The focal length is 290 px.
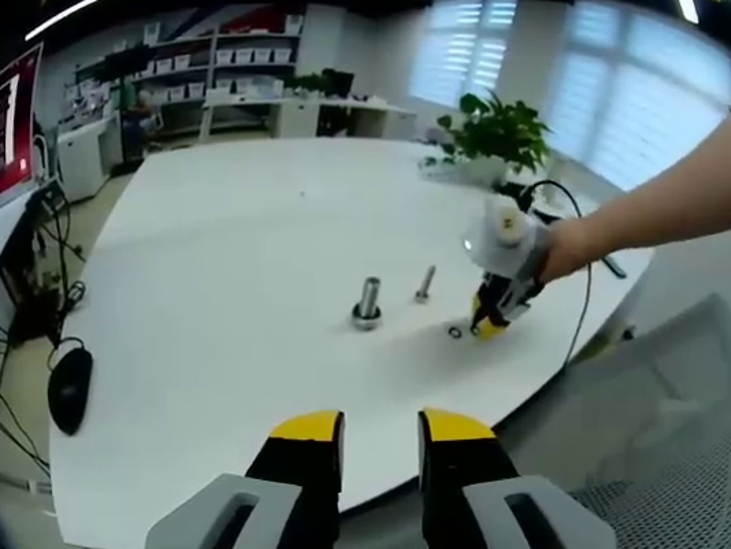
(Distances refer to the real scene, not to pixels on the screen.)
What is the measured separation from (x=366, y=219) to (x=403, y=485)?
48.3cm

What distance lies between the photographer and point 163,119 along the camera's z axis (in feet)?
12.091

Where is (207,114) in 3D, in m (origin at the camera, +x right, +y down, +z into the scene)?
(-1.762, -1.773, 2.499)

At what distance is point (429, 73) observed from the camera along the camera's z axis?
3.291 metres

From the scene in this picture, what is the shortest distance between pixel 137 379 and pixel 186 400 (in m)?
0.074

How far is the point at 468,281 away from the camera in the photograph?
18.65 inches

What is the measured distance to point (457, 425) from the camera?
8.9cm

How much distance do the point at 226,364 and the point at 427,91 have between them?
4.220m

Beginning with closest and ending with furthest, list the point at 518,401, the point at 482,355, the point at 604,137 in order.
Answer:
the point at 518,401 → the point at 482,355 → the point at 604,137

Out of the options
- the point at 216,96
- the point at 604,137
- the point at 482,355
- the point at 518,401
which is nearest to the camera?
the point at 518,401

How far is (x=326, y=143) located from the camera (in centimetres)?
107.9

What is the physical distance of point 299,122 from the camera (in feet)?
8.855

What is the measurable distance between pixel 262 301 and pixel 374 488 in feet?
0.862

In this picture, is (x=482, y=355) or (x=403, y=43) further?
(x=403, y=43)

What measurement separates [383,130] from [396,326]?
3.389 m

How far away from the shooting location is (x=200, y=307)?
1.103ft

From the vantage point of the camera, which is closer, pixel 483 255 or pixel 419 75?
pixel 483 255

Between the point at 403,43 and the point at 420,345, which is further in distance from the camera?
the point at 403,43

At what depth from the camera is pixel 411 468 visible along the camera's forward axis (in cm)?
22.4

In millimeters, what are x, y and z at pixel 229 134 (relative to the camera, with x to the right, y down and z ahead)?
(-2179, -2221, 3862)

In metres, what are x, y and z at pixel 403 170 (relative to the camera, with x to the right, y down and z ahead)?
(0.123, -0.347, 0.917)

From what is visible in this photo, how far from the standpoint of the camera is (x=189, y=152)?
2.775ft

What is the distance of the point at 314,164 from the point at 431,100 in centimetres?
341.0
